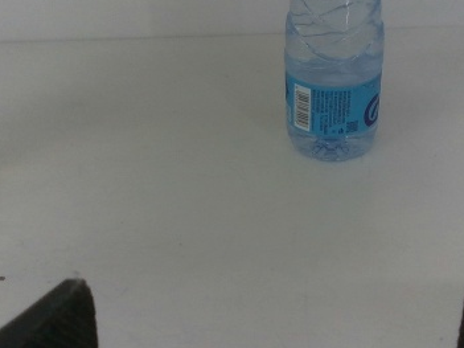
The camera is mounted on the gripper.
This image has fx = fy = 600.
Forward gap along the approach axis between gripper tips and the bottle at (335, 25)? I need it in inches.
10.6 in
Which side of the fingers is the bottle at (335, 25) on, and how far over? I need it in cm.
4.6 cm to the right
